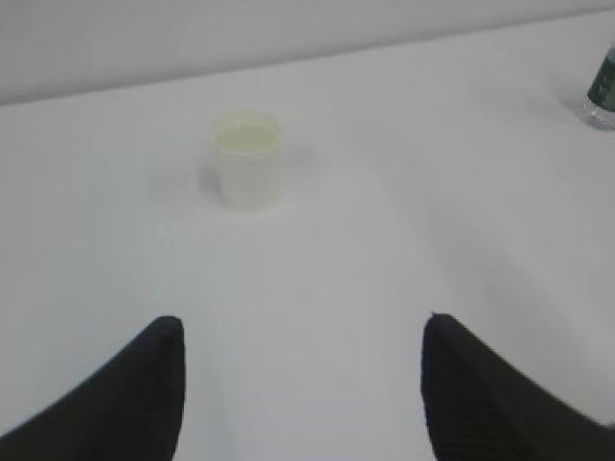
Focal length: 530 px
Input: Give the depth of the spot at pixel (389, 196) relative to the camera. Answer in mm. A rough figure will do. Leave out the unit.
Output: 541
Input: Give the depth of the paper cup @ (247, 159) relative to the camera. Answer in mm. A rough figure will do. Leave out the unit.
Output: 479
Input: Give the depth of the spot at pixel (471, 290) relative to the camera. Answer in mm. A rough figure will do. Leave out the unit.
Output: 464
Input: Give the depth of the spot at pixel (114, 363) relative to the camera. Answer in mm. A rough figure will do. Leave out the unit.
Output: 95
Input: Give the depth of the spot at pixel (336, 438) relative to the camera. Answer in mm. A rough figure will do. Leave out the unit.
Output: 378
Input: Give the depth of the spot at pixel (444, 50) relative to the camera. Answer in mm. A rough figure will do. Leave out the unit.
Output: 735
